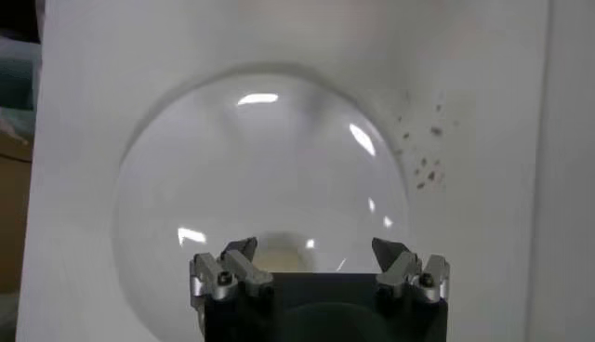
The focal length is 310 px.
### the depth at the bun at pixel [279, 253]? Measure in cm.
Approx. 34.8 centimetres.

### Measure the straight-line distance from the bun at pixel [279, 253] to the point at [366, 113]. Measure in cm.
Approx. 19.4 centimetres.

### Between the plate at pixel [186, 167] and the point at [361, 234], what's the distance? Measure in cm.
Approx. 21.3 centimetres.

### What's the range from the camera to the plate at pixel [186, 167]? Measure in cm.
Approx. 32.8 centimetres.

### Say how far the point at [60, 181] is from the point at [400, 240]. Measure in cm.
Approx. 37.8 centimetres.

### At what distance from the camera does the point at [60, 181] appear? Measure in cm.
Approx. 31.8 centimetres.

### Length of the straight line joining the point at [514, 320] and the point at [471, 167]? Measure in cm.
Approx. 21.3 centimetres.

